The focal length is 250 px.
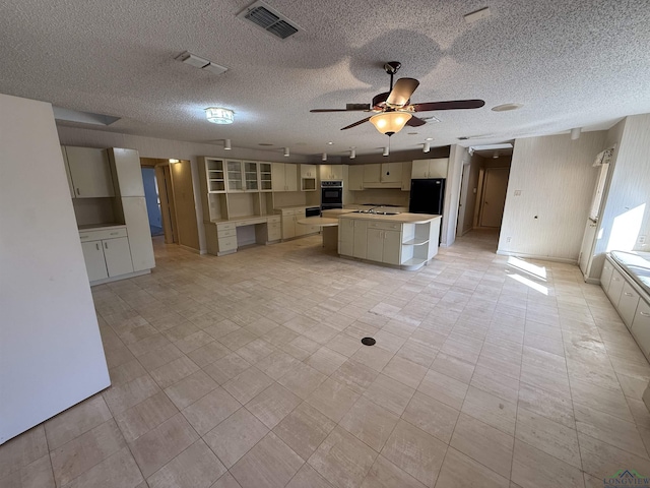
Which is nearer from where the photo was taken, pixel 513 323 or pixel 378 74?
pixel 378 74

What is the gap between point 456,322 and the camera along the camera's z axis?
2842 mm

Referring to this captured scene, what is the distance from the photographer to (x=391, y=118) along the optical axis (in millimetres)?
2129

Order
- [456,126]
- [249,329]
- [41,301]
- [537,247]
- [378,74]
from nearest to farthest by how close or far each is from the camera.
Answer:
1. [41,301]
2. [378,74]
3. [249,329]
4. [456,126]
5. [537,247]

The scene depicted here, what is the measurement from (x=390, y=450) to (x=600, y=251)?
4.61 metres

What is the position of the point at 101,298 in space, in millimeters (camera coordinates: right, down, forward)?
(-3208, 778, 3586)

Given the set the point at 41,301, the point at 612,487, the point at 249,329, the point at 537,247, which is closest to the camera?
the point at 612,487

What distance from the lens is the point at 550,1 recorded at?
1267 mm

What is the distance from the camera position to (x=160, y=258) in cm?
554

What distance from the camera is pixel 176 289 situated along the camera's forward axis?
388 cm

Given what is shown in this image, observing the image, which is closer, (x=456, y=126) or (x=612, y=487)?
(x=612, y=487)

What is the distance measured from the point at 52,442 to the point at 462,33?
357cm

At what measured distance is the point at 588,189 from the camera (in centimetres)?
461

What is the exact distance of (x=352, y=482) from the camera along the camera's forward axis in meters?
1.32

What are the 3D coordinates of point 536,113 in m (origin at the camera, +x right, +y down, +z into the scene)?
(2.69, -1.66, 3.18)

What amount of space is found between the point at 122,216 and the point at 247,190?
2633 mm

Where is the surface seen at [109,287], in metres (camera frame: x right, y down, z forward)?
(-3.45, 0.69, 4.00)

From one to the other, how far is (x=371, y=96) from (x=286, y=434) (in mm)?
2963

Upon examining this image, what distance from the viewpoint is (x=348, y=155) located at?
7.95m

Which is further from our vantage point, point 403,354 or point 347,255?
point 347,255

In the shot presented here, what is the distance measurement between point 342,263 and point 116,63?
4.09 m

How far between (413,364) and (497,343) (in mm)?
968

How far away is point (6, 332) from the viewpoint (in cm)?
151
